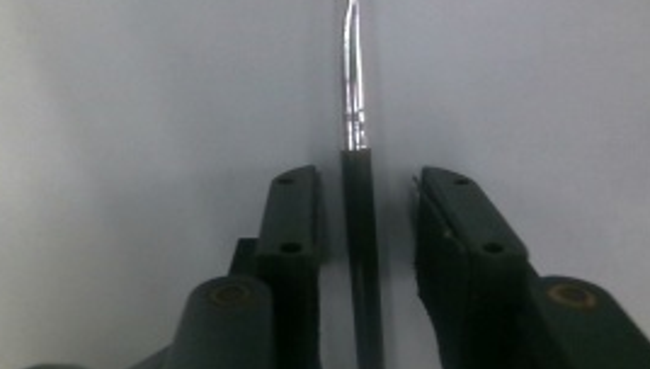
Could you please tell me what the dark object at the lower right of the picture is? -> A gripper finger
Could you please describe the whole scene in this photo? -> Two dark gripper fingers reach in from the bottom of the picture, one on each side of a slim tool that looks like a brush. The tool has a dark handle and a shiny silver upper part that runs to the top edge of the photo. The background is a plain, pale grey surface.
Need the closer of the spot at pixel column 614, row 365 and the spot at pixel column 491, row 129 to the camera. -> That's the spot at pixel column 614, row 365.
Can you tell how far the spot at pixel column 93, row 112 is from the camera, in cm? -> About 10.6 cm.
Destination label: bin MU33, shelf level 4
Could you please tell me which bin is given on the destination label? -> The label gives the bin as MU33.
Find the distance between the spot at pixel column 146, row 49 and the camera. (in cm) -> The spot at pixel column 146, row 49 sits about 10.3 cm away.
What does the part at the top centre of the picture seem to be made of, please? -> Shiny metal
